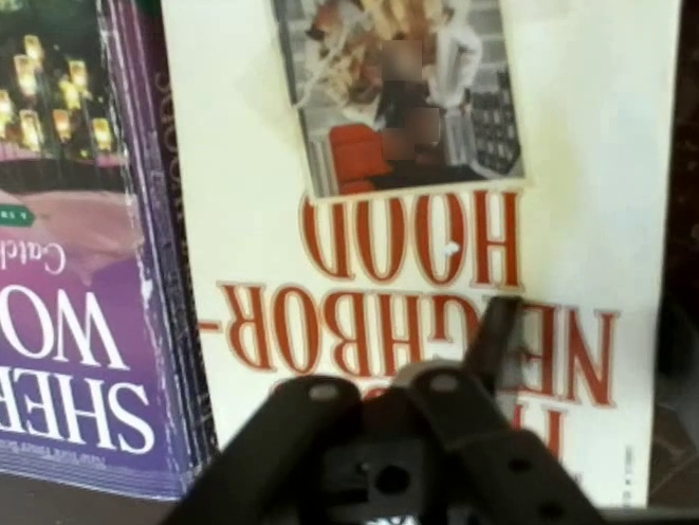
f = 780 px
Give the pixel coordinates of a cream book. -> (x=596, y=121)
